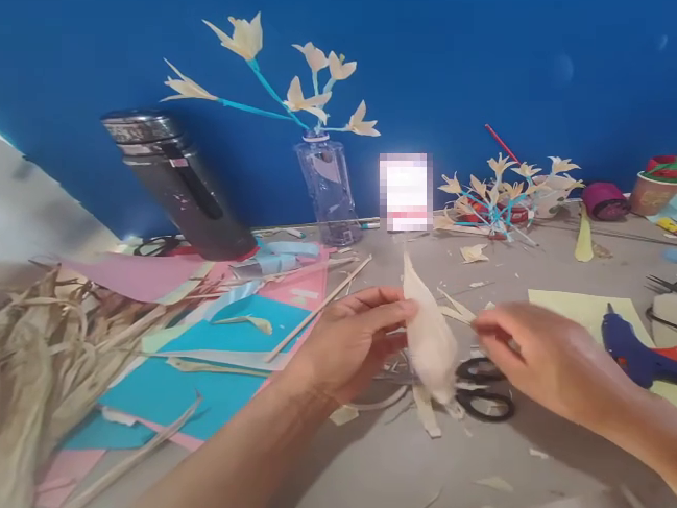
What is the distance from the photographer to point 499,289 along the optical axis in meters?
0.41

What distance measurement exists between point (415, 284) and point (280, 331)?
0.662 ft

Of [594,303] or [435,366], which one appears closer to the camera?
[435,366]

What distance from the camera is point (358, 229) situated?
55.3cm

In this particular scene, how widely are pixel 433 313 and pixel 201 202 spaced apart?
346mm

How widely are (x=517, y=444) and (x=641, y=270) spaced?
1.168 ft

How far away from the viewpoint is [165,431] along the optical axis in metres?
0.34

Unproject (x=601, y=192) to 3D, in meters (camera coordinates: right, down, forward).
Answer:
(0.454, -0.141, 0.482)

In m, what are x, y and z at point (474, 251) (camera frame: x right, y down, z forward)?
(0.204, -0.004, 0.465)

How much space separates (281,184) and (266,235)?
126 mm

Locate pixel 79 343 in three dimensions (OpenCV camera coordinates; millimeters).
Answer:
(-246, 116, 399)

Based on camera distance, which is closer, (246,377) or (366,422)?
(366,422)

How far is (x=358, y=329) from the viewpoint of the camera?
0.24m

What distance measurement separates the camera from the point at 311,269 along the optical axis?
19.54 inches

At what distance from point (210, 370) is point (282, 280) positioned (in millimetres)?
162

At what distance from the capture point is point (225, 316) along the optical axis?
42.7 centimetres

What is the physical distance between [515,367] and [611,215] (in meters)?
0.46

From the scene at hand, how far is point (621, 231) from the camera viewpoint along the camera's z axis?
0.46 metres

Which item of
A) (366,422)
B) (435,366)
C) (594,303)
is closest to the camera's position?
(435,366)

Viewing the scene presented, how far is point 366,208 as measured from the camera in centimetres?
49.9

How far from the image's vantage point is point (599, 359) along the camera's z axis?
0.653ft

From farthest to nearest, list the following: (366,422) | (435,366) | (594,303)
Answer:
(594,303) → (366,422) → (435,366)

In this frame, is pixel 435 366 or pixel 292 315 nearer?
pixel 435 366
